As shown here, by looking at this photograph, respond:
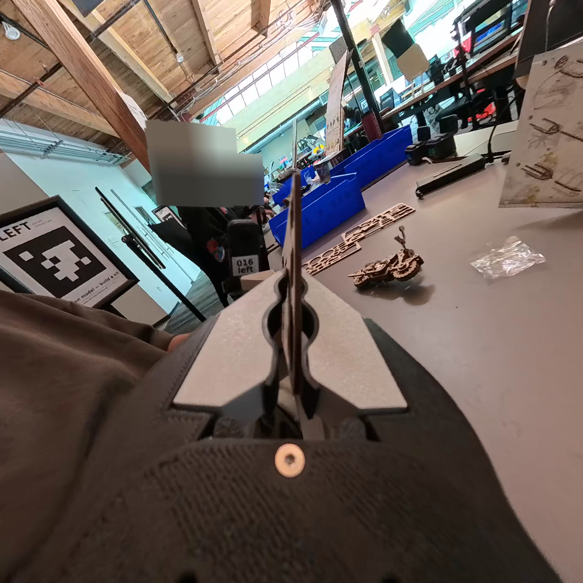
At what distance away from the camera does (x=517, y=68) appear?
1.188 ft

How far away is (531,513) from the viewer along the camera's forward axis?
0.466ft

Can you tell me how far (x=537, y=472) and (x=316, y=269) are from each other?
468mm

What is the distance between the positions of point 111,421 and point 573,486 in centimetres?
38.1

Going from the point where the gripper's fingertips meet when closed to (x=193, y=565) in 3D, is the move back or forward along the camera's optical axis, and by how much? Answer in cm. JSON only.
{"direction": "back", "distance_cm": 11.5}

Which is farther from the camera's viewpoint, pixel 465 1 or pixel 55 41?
pixel 465 1

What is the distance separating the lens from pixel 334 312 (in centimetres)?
9.8

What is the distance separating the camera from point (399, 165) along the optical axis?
2.983 feet

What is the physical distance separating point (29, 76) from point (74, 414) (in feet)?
16.368

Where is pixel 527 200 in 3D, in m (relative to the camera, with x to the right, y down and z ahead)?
(0.312, -0.120, 0.323)

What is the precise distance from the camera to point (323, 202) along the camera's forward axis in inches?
27.72

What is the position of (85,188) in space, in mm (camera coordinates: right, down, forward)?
(-3438, -1725, 4082)

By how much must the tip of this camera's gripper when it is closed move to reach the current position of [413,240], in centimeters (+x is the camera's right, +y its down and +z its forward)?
(22.4, -8.0, 29.7)

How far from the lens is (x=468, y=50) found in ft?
7.436

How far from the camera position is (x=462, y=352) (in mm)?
238

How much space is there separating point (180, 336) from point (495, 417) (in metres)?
0.490

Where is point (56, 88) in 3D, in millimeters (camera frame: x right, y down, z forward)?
(-3289, -2842, 3429)

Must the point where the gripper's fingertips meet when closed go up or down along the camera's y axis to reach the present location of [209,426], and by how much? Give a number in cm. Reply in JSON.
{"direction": "down", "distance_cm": 4.7}

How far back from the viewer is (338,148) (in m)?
1.252

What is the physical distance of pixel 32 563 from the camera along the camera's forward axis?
159 mm

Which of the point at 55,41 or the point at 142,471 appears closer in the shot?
the point at 142,471

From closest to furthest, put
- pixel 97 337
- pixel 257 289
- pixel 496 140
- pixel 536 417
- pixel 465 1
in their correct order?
1. pixel 257 289
2. pixel 536 417
3. pixel 97 337
4. pixel 496 140
5. pixel 465 1

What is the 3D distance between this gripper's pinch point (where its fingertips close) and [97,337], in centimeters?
37.1

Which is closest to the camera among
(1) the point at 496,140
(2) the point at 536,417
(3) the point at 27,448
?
(2) the point at 536,417

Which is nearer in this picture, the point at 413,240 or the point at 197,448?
the point at 197,448

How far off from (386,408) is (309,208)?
696 mm

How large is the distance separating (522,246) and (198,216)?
1241mm
